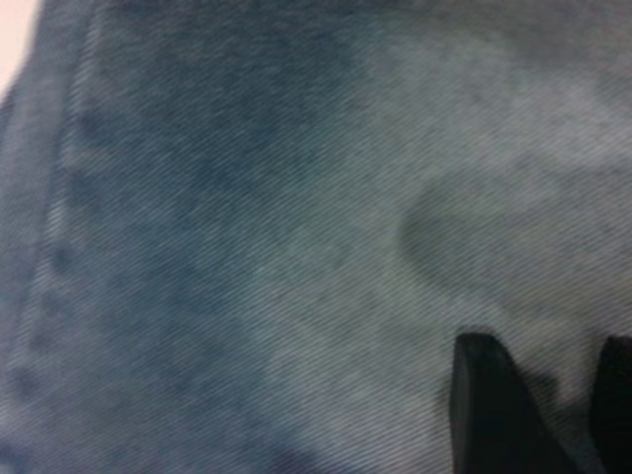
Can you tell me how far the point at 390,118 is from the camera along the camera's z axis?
13.6 cm

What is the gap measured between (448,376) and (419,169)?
4.6 cm

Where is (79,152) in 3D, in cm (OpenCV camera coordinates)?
(-6.0, -2.3, 15.0)

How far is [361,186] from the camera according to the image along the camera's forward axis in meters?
0.14

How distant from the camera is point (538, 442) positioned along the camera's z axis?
0.09 metres

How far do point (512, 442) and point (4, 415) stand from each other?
126 millimetres

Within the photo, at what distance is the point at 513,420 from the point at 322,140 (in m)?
0.07

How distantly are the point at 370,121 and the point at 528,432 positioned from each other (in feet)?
0.25

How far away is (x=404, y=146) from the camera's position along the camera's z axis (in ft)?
0.44

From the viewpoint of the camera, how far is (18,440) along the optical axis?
0.498 feet

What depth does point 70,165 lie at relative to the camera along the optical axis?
0.494ft

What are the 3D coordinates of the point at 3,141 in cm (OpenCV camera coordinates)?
(-8.3, -2.7, 15.8)

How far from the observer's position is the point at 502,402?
0.10m

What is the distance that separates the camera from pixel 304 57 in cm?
14.2

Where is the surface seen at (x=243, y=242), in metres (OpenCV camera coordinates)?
(-0.019, 0.000, 0.143)

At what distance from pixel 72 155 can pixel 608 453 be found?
0.453 ft

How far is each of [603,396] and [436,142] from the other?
0.208ft

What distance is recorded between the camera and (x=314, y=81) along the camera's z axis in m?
0.14
